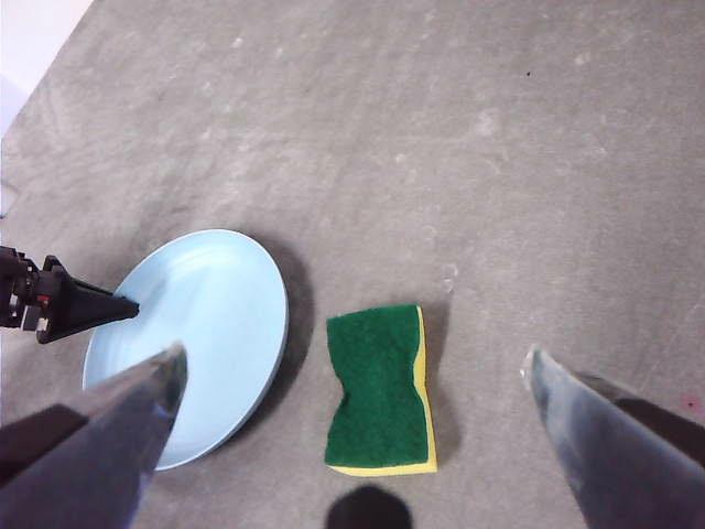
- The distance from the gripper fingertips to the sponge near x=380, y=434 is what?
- Around 18.2 cm
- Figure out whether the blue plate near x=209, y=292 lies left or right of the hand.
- Left
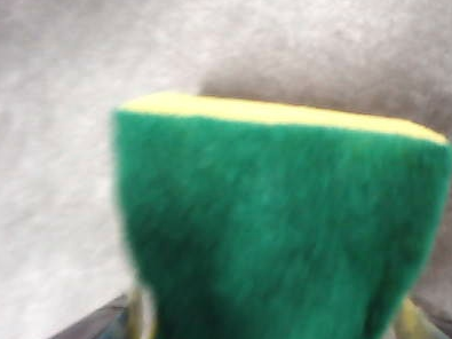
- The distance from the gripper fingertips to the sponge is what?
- Around 3.7 cm
